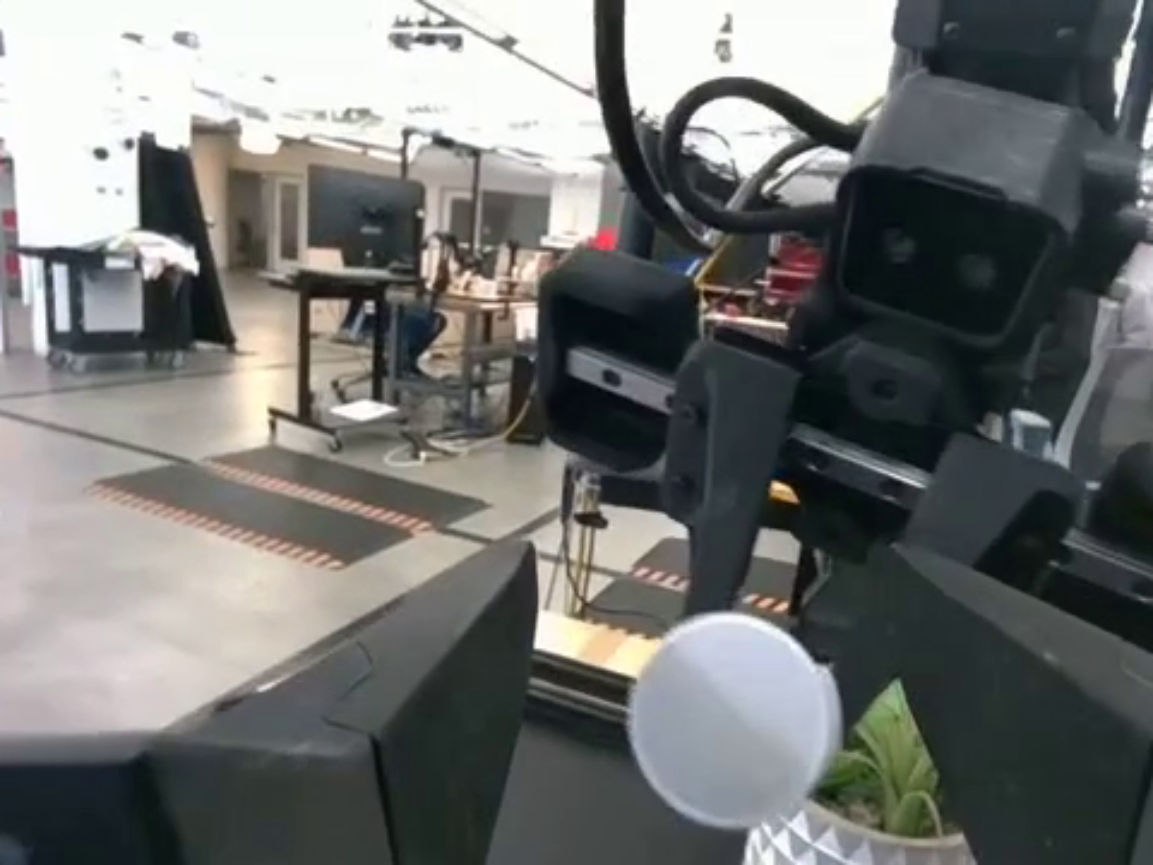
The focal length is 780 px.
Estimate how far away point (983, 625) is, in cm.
8.0
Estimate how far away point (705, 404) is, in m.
0.18
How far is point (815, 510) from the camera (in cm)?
20.4
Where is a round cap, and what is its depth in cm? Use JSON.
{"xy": [736, 717], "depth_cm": 8.8}
